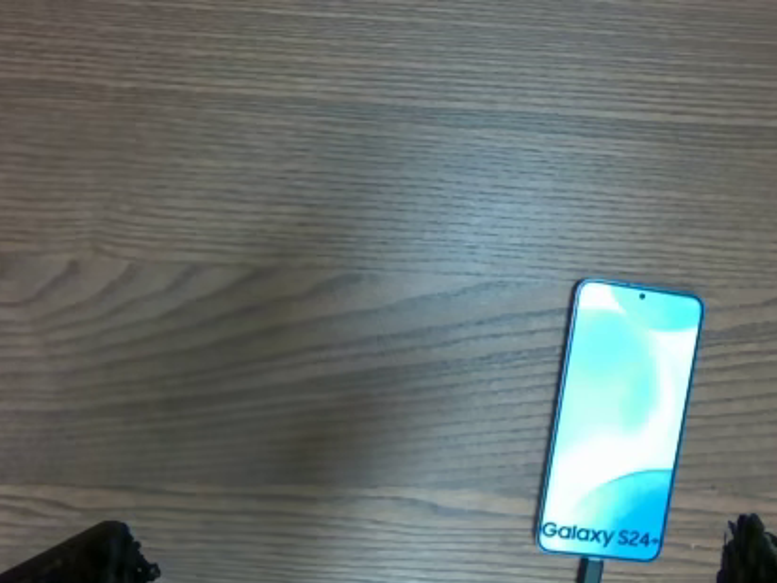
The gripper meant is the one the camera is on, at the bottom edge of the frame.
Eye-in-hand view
Estimate how far the phone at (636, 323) sits to the left or right of the gripper tips.
Answer:
11.0 cm to the right.
What's the approach-axis offset to the phone from the fingertips?
Answer:
24.1 cm.
